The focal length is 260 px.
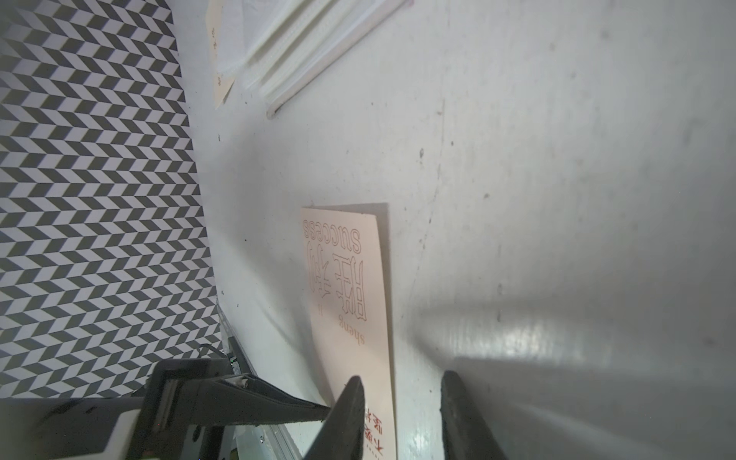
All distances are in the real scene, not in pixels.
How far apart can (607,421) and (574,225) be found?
1.76 inches

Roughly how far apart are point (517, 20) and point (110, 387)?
890mm

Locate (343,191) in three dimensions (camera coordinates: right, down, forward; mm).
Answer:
(-16, -21, 129)

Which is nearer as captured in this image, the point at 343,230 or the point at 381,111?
the point at 381,111

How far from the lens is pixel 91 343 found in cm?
54.6

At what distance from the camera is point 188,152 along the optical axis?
60.2cm

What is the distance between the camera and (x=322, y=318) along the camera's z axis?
0.560 ft

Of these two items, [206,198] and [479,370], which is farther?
[206,198]

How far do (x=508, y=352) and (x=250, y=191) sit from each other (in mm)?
257

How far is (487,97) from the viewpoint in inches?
2.78

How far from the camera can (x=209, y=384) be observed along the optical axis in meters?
0.161

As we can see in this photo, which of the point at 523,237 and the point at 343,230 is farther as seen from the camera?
the point at 343,230

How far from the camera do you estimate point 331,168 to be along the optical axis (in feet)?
0.440

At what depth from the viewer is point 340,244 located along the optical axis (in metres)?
0.139

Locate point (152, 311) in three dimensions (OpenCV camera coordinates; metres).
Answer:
(-0.526, 0.166, 0.603)

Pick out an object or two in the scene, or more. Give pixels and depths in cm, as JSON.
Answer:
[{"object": "peach card", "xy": [350, 302], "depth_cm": 14.1}]

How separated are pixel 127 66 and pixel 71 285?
1.404 feet

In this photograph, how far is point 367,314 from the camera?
0.130 m
